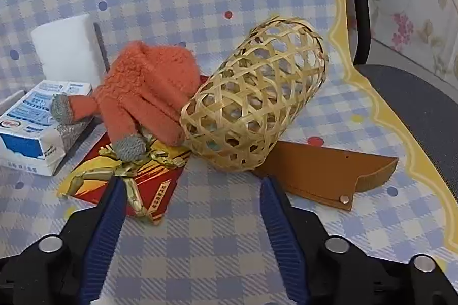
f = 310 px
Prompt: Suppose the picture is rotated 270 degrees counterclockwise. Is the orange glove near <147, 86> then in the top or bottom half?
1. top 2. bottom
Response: 1. top

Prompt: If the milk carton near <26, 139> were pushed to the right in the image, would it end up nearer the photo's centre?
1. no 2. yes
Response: 2. yes

